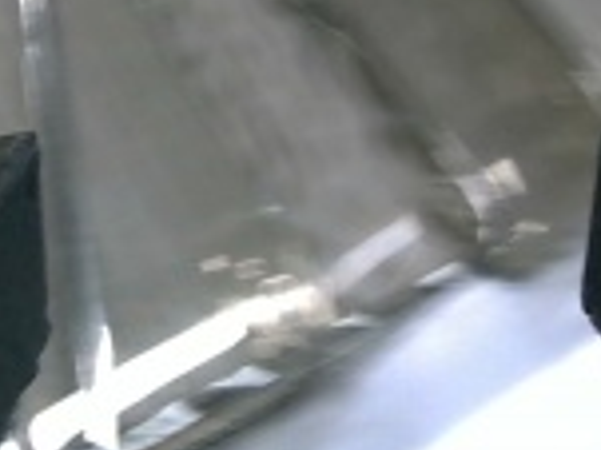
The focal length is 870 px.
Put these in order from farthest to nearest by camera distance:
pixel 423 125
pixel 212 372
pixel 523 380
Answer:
pixel 423 125
pixel 523 380
pixel 212 372

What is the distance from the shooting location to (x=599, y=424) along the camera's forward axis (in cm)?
23.9

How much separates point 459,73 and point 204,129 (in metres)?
0.09

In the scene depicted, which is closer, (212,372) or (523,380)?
(212,372)

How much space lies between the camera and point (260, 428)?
214 mm

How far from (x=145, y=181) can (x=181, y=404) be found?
61 mm

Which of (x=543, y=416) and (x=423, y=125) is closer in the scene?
(x=543, y=416)

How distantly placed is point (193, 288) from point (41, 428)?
5.0 centimetres

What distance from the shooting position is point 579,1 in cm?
31.2

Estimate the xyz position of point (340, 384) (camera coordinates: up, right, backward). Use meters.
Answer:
(-0.040, 0.010, -0.225)

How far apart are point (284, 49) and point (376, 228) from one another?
0.210 feet

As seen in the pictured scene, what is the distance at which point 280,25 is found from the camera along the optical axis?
10.63 inches

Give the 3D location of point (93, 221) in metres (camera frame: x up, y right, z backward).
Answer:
(0.001, -0.055, -0.225)

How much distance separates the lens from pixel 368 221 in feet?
0.81

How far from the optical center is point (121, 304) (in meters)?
0.22

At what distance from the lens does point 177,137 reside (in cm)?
24.3

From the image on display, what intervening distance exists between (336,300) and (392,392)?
27mm

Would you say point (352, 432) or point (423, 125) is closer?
point (352, 432)

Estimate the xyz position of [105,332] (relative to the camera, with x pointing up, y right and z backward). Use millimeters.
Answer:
(-26, -48, -213)

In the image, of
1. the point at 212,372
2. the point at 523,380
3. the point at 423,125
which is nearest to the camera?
the point at 212,372

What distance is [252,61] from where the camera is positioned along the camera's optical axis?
0.26 metres

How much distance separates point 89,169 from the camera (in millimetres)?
232

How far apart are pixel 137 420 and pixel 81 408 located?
0.01 m
